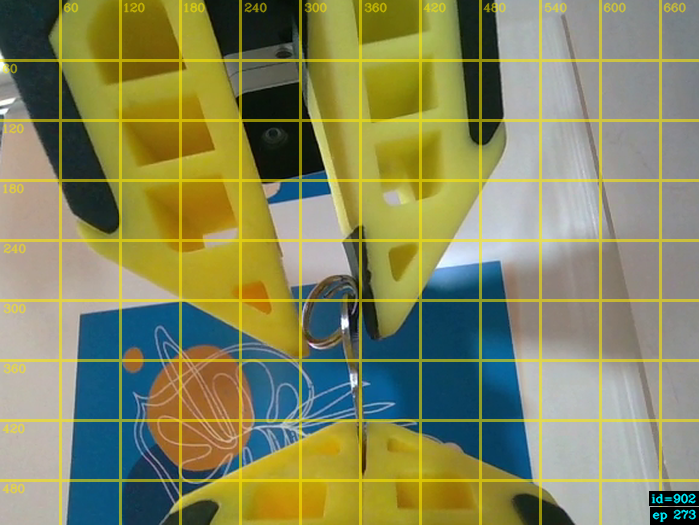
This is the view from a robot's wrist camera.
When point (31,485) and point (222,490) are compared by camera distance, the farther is point (31,485).
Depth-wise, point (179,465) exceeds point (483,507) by 0.563 m.
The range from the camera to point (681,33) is 0.338 m.
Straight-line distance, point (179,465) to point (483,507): 0.657 m.
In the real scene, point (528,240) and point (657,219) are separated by 0.174 m, point to point.
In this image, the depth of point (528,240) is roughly 0.580 m.
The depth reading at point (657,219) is 0.415 m.
